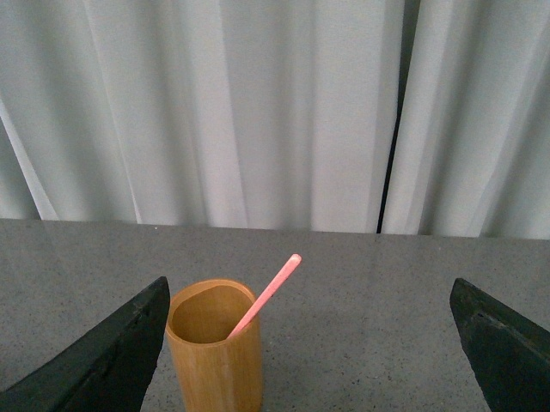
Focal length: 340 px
Q: Could you estimate how far point [14, 163] is from the camera? No need to be exact.
A: ~639 millimetres.
Q: Please compare the chopstick at pixel [268, 294] and point [3, 45] and say which is nearer to the camera.
A: The chopstick at pixel [268, 294].
Q: What's the camera's distance to point [120, 152]? No need to be exact.
A: ~597 millimetres.
